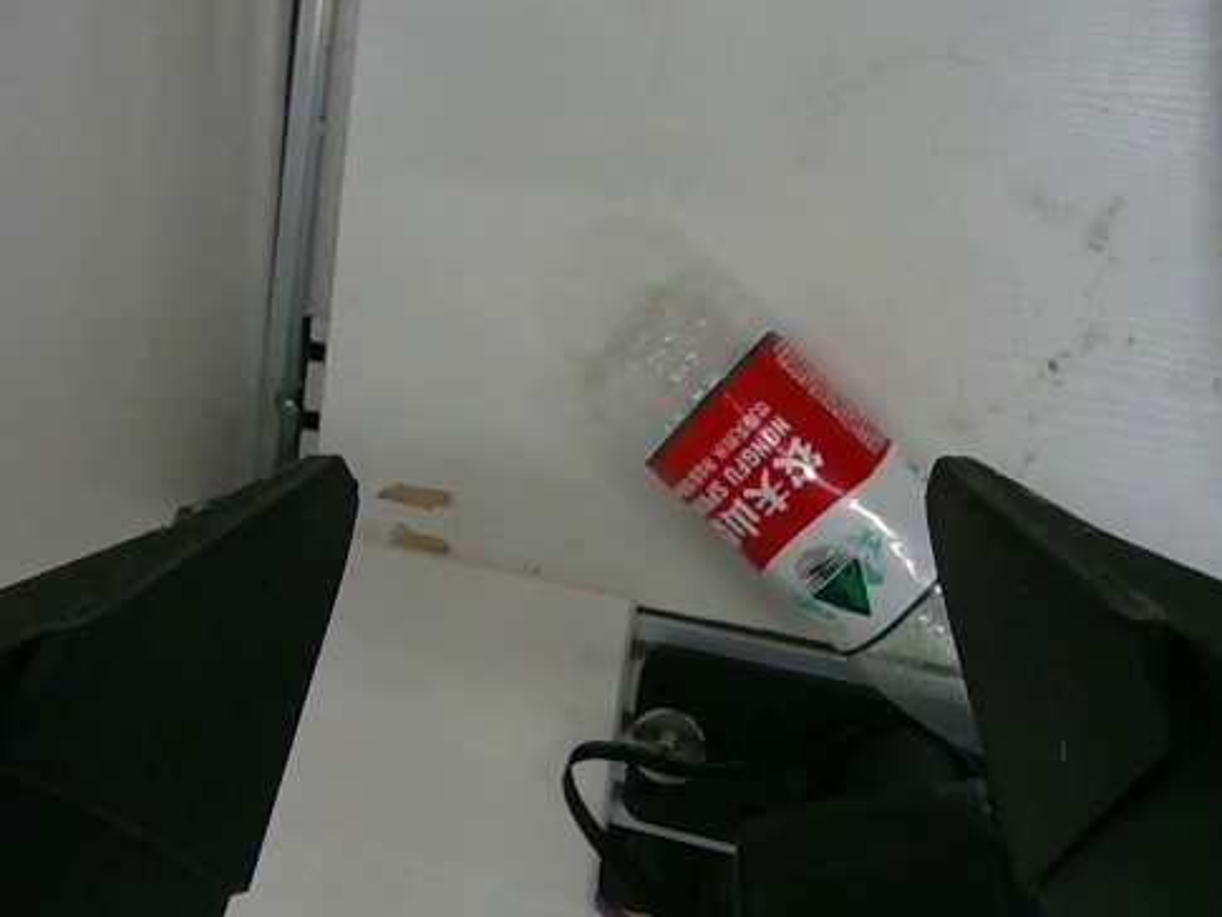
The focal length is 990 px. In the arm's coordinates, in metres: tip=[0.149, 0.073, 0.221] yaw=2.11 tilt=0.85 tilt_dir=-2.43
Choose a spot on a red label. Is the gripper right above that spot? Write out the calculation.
Red label: at (777, 444)
Where the gripper would land: (774, 397)
Offset right in the picture ≈ 0.001 m
Offset up in the picture ≈ -0.014 m
Picture right, in the arm's axes = (cos(yaw), sin(yaw)) = (cos(2.11), sin(2.11)) = (-0.513, 0.858)
Picture up, in the arm's axes = (-sin(yaw), cos(yaw)) = (-0.858, -0.513)
Move = offset right × picture right + offset up × picture up = 0.001 × (-0.513, 0.858) + (-0.014) × (-0.858, -0.513) = (0.011, 0.008) m
New position = tip + move = (0.149, 0.073) + (0.011, 0.008) = (0.160, 0.081) m
Distance to move = √(0.011² + 0.008²) = 0.014 m
Lined up (within 0.02 m)? 0.014 < 0.02, so yes
